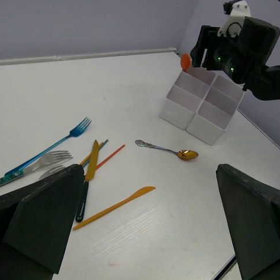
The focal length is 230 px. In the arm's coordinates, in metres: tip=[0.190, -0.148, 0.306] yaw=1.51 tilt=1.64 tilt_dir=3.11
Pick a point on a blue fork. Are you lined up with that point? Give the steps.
Blue fork: pixel (58, 143)
Where the gripper would land if lowered vertically: (94, 278)
Gap right in the image ≈ -0.125 m
Gap up in the image ≈ 0.250 m
Image right, in the arm's axes = (cos(yaw), sin(yaw)) = (cos(1.51), sin(1.51)) = (0.061, 0.998)
Image up, in the arm's axes = (-sin(yaw), cos(yaw)) = (-0.998, 0.061)
Move = gap right × image right + gap up × image up = -0.125 × (0.061, 0.998) + 0.250 × (-0.998, 0.061) = (-0.257, -0.110) m
New position = tip + move = (0.190, -0.148) + (-0.257, -0.110) = (-0.067, -0.258) m
Length of the move = √((-0.257)² + (-0.110)²) = 0.280 m
Lined up (within 0.02 m)? 0.280 ≥ 0.02, so no
